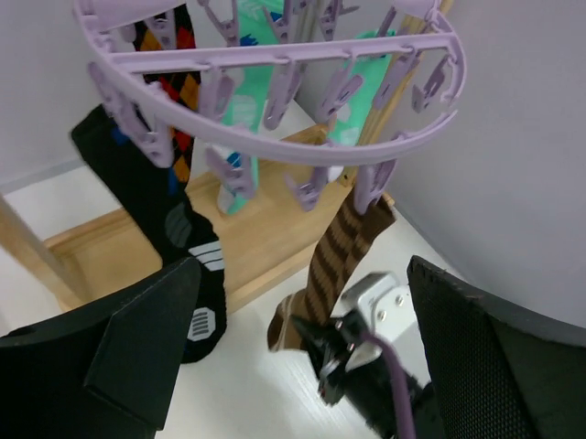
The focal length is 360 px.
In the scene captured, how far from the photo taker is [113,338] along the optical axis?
0.277ft

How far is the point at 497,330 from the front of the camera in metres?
0.080

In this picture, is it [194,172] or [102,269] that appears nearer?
[102,269]

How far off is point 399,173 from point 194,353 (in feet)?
1.738

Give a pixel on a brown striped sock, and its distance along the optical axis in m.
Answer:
(343, 247), 0.298 m

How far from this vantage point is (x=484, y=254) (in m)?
0.683

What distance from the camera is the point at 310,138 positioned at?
769 millimetres

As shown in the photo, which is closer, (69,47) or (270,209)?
(69,47)

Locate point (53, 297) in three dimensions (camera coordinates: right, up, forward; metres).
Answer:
(-0.373, -0.118, 0.539)

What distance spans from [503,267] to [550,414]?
0.693 metres

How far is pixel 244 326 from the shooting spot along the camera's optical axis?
0.573 meters

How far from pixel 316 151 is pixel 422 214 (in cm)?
59.9

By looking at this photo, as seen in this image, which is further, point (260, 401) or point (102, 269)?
point (102, 269)

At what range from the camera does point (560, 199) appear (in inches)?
21.26

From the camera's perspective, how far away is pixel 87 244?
57.9cm

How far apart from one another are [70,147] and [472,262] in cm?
80.0

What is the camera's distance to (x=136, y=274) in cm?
57.7

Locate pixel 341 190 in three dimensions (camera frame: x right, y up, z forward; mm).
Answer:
(90, 62, 749)
